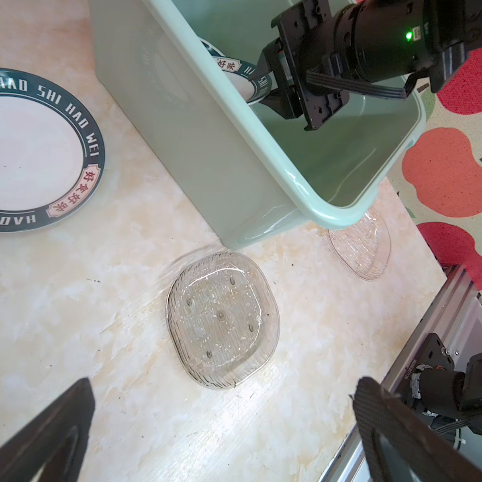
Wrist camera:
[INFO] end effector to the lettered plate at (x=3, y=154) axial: 24.7 cm.
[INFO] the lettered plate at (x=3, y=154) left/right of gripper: Left.
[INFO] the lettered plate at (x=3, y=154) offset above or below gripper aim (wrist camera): 2.9 cm up.
